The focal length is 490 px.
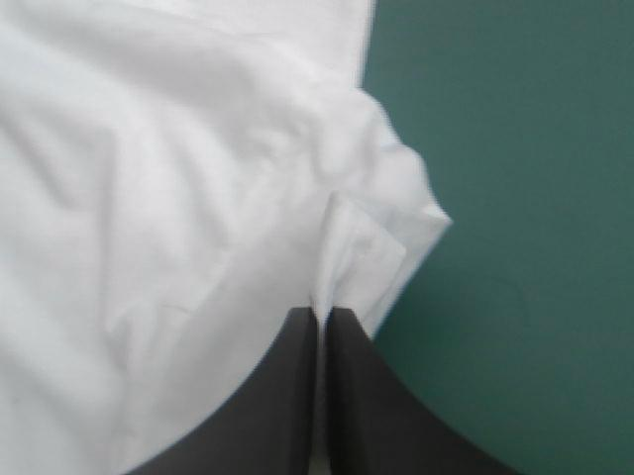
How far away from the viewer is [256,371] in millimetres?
88

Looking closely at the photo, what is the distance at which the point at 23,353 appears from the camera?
0.202m

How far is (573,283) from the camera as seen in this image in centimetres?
18.9

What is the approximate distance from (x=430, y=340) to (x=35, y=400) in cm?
16.0

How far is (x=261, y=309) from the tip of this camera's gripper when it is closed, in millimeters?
71

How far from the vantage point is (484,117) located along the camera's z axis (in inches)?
7.54

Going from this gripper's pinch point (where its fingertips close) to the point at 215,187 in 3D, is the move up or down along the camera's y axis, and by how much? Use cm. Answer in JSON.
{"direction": "up", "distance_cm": 4.3}

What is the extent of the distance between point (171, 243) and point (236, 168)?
0.040 metres

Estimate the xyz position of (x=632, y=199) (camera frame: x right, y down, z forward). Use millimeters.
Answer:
(120, -6, 187)

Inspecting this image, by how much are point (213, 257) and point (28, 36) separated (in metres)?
0.119

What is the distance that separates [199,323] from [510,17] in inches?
6.70

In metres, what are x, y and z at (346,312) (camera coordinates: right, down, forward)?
(0.007, 0.023, 0.115)

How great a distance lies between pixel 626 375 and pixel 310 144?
0.491 ft

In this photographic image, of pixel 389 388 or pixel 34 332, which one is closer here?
pixel 389 388

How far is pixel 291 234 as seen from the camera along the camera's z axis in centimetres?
19.1

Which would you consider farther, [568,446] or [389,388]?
[568,446]

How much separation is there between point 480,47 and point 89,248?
6.91 inches

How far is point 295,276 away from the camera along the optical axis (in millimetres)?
189

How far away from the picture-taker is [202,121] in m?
0.198

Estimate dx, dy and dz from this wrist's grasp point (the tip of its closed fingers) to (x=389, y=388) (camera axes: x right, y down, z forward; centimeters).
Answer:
(1.1, -0.3, -3.9)

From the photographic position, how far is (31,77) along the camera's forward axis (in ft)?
0.664

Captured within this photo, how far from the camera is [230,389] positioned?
186 millimetres

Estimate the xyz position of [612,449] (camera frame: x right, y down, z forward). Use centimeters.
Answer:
(11.3, 9.0, 18.8)

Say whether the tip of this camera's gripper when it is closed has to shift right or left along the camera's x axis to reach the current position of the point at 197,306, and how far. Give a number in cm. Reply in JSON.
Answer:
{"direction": "left", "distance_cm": 4.8}
